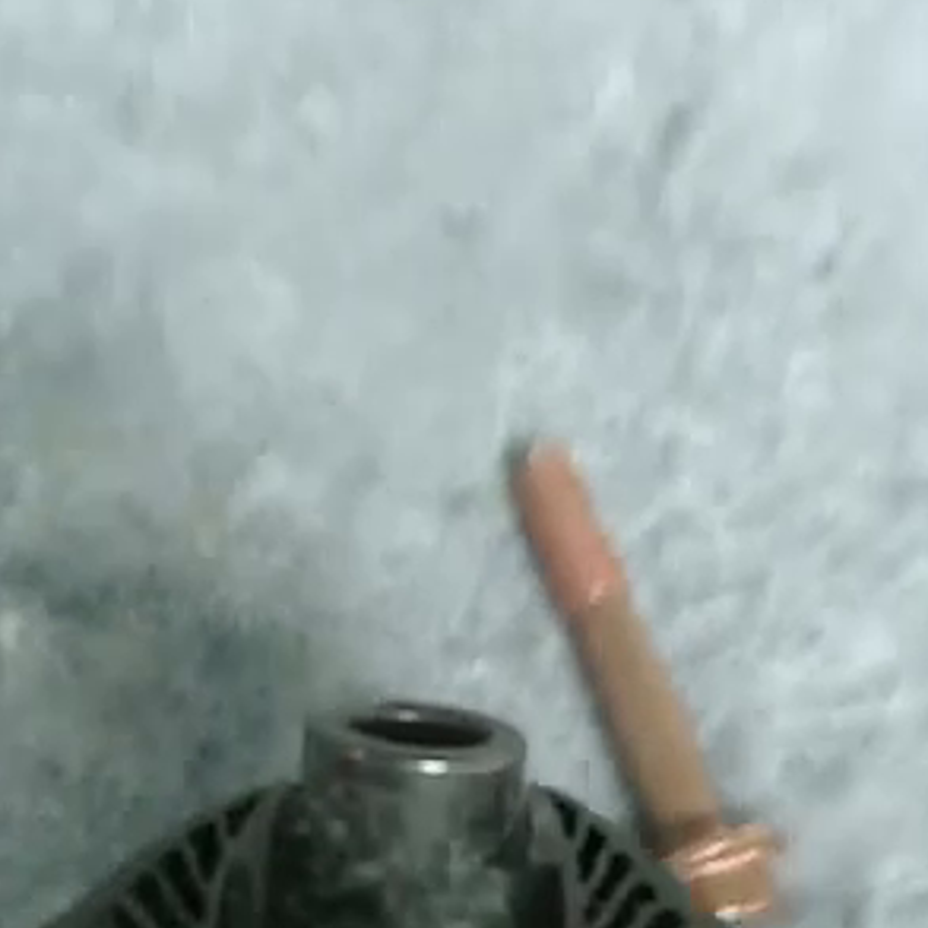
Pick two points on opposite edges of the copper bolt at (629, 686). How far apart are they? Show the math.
Physical size ≈ 7.1 cm
Endpoints: (513, 468), (752, 915)
Apparent size = √((752 - 513)² + (915 - 468)²) = 507 px
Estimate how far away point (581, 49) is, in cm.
24.8
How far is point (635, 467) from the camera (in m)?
0.210
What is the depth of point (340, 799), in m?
0.113
